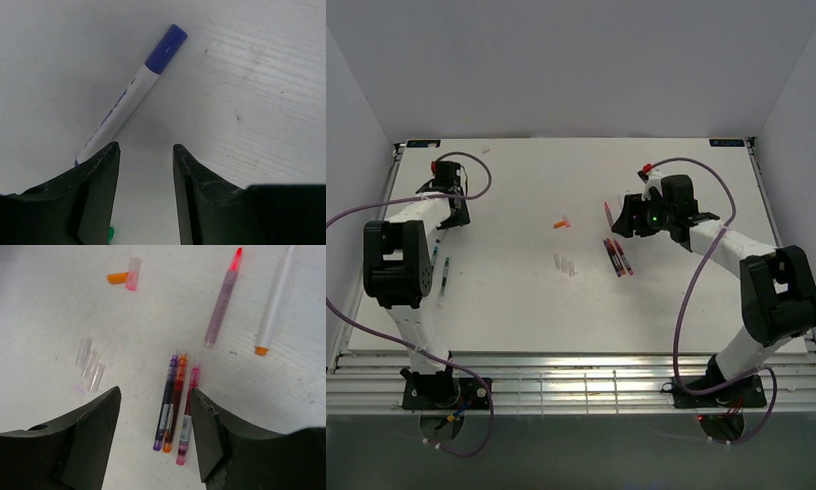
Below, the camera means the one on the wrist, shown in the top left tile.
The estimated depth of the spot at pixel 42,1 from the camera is 15 cm.
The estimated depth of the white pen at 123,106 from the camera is 16 cm.
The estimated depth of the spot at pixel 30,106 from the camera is 17 cm.
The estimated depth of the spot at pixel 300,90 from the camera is 15 cm.
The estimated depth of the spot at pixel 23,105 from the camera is 17 cm.
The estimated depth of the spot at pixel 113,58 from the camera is 16 cm.
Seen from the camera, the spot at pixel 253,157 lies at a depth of 17 cm.
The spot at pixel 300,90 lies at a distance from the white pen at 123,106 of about 12 cm.
